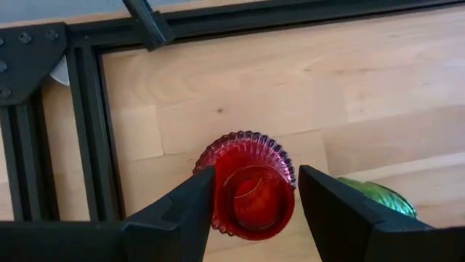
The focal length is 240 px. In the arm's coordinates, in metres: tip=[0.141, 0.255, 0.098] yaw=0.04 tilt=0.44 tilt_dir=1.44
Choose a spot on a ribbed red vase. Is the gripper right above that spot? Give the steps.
Ribbed red vase: at (254, 188)
Spot straight below the gripper: (255, 173)
Offset right in the picture ≈ 0.000 m
Offset up in the picture ≈ -0.007 m
Picture right, in the arm's axes = (cos(yaw), sin(yaw)) = (cos(0.04), sin(0.04)) = (0.999, 0.040)
Picture up, in the arm's axes = (-sin(yaw), cos(yaw)) = (-0.040, 0.999)
Move = offset right × picture right + offset up × picture up = 0.000 × (0.999, 0.040) + (-0.007) × (-0.040, 0.999) = (0.000, -0.007) m
Target = tip + move = (0.141, 0.255) + (0.000, -0.007) = (0.141, 0.248) m
Distance to move = √(0.000² + (-0.007)²) = 0.007 m
Lined up (within 0.02 m)? 0.007 < 0.02, so yes
